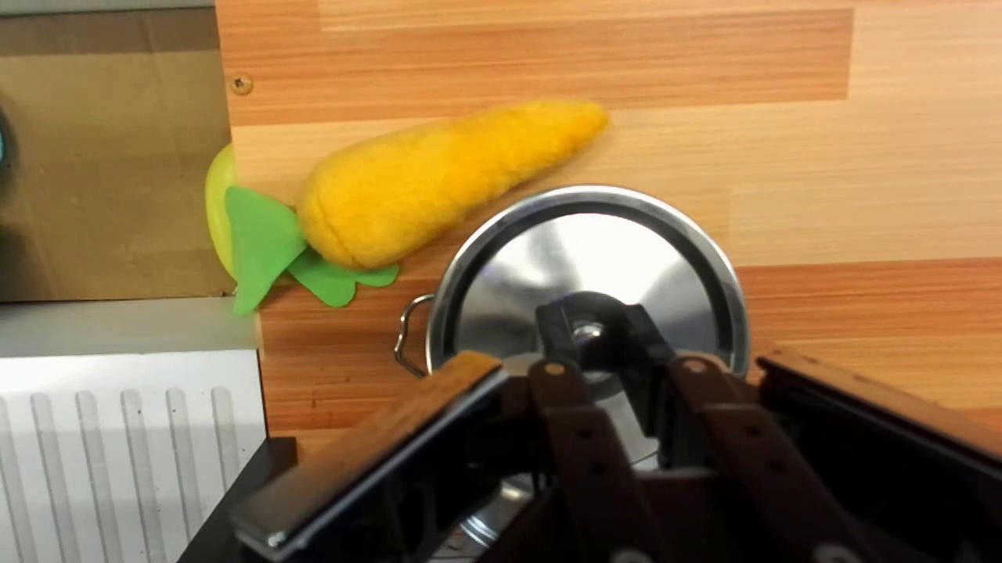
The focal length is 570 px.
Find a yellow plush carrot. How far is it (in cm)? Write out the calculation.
Pixel: (398, 186)
Endpoints: (308, 241), (539, 101)
Size in pixels = √((539 − 308)² + (241 − 101)²) = 270 px
Real size ≈ 8.9 cm
Depth = focal length × real size / size in pixels = 570 × 8.9 / 270 = 18.8 cm
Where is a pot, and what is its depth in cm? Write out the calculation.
Pixel: (600, 239)
Endpoints: (441, 281), (737, 281)
Size in pixels = 737 − 441 = 296 px
Real size ≈ 9.2 cm
Depth = focal length × real size / size in pixels = 570 × 9.2 / 296 = 17.7 cm
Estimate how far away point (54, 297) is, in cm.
32.7
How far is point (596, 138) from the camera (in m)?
0.213
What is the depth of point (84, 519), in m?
0.240
